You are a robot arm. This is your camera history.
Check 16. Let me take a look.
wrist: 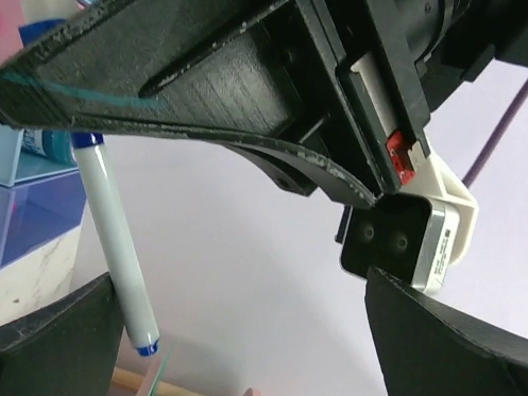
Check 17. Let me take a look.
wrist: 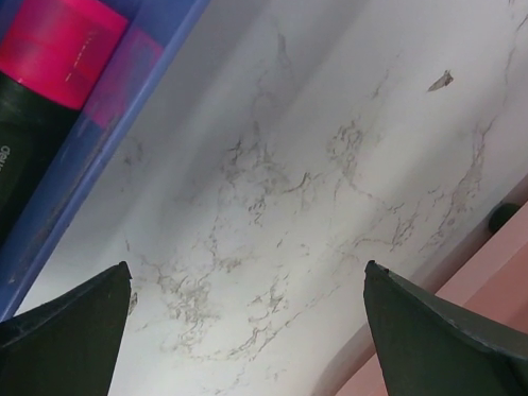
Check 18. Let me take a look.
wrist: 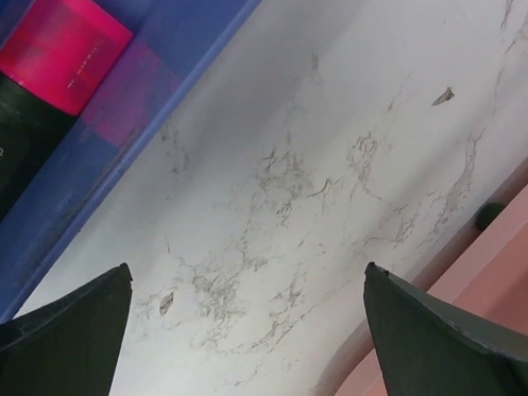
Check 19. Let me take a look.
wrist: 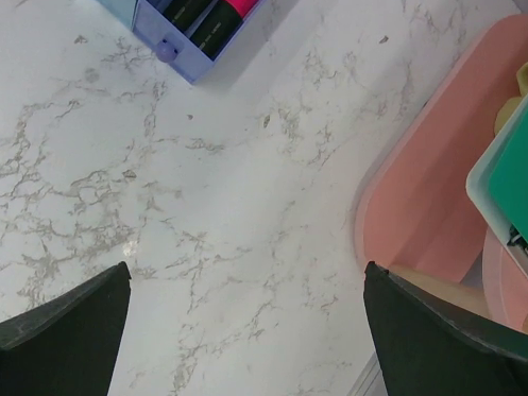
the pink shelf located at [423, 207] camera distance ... 47.9 centimeters
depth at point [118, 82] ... 38.9 centimeters
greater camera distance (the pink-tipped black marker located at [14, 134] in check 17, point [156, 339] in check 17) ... point [156, 339] in check 17
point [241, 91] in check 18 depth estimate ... 17.1 centimeters
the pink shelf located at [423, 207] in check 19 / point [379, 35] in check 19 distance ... 20.3 centimeters
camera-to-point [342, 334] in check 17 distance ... 24.5 centimeters
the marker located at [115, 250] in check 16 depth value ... 12.3 centimeters
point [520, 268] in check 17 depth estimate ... 22.1 centimeters
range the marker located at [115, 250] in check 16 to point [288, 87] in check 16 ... 7.4 centimeters
